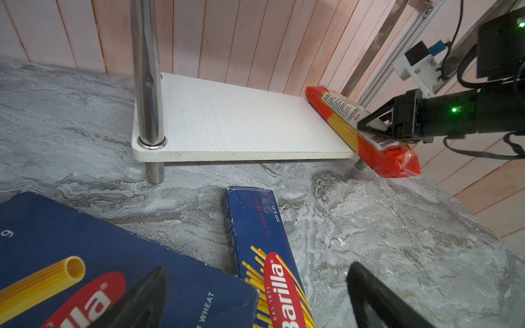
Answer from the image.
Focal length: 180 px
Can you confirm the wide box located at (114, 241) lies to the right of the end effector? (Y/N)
N.
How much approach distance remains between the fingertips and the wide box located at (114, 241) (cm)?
4.0
